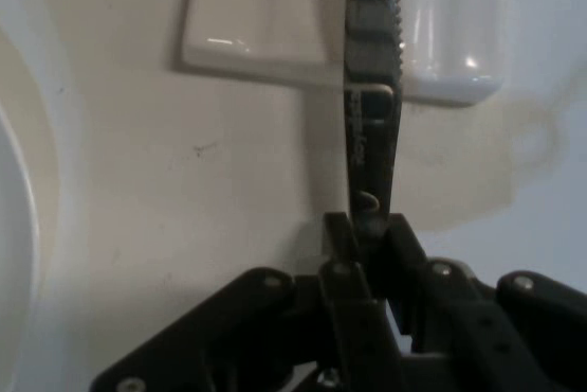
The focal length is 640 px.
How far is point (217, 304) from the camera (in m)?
0.127
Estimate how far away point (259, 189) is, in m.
0.208
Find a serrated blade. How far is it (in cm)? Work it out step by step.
Location: (371, 7)
Edges: (345, 57), (400, 57)
Apparent size = 400 - 345 = 55 px
Physical size ≈ 1.4 cm
Distance = focal length * physical size / apparent size = 640 * 1.4 / 55 = 16.3 cm
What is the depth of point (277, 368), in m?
0.134
